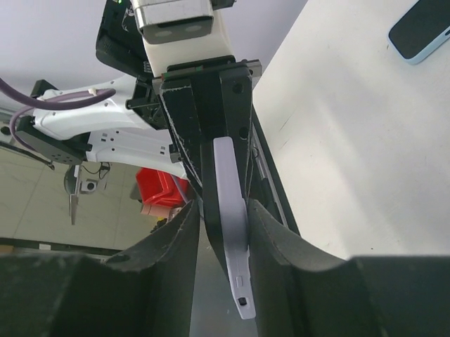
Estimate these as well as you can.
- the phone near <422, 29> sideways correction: right 23 centimetres
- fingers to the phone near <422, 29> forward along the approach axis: 25 centimetres
